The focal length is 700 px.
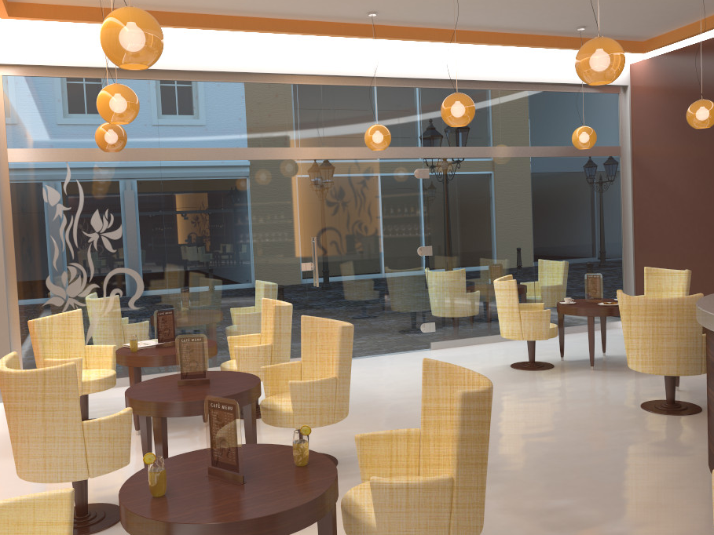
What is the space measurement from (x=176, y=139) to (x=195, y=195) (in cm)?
67

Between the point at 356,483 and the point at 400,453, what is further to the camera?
the point at 356,483

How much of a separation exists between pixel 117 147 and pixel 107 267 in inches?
62.5

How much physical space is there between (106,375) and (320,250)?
126 inches

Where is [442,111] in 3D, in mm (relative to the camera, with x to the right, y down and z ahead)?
(737, -1343, 5987)

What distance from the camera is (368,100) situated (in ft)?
28.4

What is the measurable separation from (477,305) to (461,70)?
310cm

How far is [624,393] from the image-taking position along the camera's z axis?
6.51 m

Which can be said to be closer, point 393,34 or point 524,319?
point 524,319

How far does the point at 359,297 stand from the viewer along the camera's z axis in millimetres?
8726

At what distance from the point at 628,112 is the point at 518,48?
2150 mm

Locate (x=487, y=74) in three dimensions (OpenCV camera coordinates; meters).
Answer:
(1.72, -2.55, 9.15)

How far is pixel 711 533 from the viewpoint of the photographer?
3.65m

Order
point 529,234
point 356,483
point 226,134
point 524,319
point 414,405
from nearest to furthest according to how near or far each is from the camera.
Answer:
1. point 356,483
2. point 414,405
3. point 524,319
4. point 226,134
5. point 529,234

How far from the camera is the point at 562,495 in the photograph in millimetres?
4217

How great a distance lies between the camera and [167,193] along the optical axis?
25.7ft

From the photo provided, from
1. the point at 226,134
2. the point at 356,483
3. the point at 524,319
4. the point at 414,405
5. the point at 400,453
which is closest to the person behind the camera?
the point at 400,453

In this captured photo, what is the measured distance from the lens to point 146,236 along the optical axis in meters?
7.78

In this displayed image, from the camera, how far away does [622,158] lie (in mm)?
10092

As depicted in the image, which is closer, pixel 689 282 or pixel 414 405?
pixel 414 405

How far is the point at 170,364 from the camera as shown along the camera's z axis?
5.78m

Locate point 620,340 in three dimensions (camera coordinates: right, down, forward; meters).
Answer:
(3.46, 0.96, 9.18)

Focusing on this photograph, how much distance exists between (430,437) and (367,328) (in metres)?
5.43
